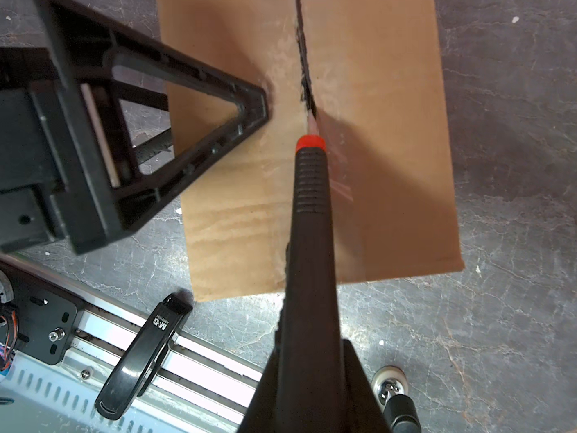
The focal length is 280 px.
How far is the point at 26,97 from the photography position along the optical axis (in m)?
0.09

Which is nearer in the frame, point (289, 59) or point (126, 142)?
point (126, 142)

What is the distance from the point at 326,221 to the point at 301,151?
3.0 cm

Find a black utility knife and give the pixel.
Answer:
(309,216)

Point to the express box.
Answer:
(380, 89)

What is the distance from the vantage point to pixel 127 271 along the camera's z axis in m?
0.32

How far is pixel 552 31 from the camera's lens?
256 mm

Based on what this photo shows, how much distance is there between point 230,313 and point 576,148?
1.310ft

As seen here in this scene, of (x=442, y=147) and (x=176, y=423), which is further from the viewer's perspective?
(x=176, y=423)

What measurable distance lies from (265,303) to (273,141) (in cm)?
21.4

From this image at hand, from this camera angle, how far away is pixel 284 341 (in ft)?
0.21

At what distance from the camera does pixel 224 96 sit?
11.6 cm

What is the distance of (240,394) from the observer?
317mm

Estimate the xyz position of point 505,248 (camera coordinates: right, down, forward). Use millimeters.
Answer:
(229, 32, 277)

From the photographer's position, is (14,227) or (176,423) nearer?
(14,227)

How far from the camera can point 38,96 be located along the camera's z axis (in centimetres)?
7.5

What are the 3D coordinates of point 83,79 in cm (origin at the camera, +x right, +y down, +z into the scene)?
(-5.7, -3.6, 7.9)

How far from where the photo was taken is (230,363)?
31.5 cm

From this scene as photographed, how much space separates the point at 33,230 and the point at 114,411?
253 mm
